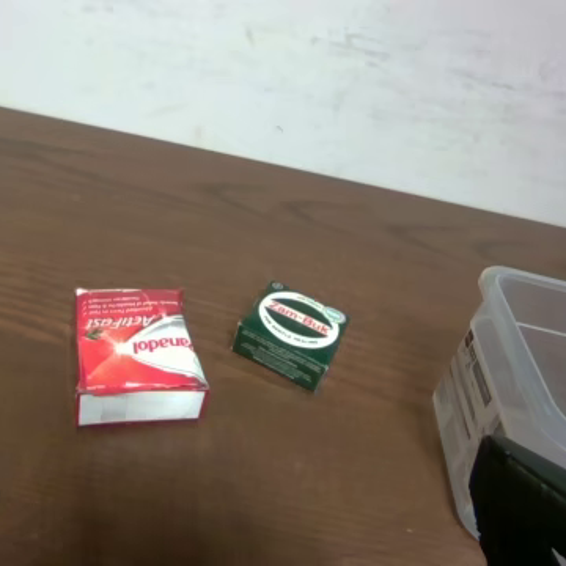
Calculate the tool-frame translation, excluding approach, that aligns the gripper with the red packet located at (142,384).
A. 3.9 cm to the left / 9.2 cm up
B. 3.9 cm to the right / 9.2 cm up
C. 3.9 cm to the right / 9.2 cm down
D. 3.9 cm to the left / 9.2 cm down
D
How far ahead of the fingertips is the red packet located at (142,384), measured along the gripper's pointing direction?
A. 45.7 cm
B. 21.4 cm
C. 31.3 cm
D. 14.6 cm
D
